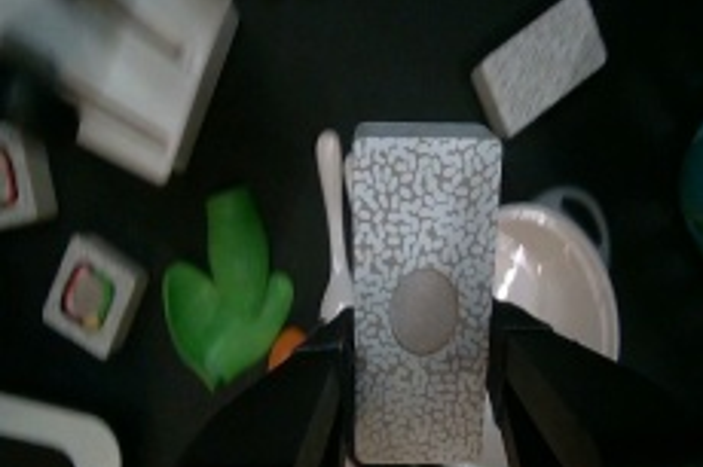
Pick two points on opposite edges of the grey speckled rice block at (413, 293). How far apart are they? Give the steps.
Actual span ≈ 3.4 cm
Edges: (355, 292), (489, 296)
Apparent span = √((489 - 355)² + (296 - 292)²) = 134 px
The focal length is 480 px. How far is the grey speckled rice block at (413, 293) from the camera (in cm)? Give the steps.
Distance = focal length · actual span / apparent span = 480 · 3.4 / 134 = 12.2 cm
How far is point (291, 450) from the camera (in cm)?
7.7
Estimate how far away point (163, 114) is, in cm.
25.3
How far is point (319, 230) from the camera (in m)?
0.291
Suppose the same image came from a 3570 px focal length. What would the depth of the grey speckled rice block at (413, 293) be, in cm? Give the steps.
Distance = focal length · actual span / apparent span = 3570 · 3.4 / 134 = 90.6 cm
